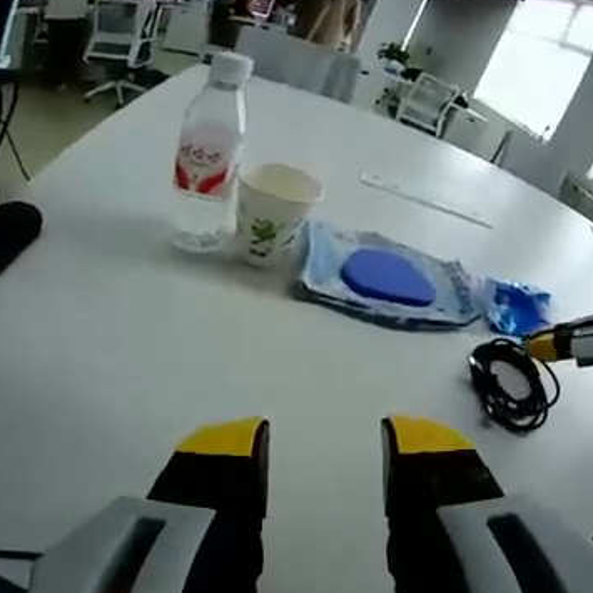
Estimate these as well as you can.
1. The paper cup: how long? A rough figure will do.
96 mm
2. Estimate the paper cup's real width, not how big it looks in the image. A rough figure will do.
60 mm
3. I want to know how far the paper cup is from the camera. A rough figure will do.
282 mm
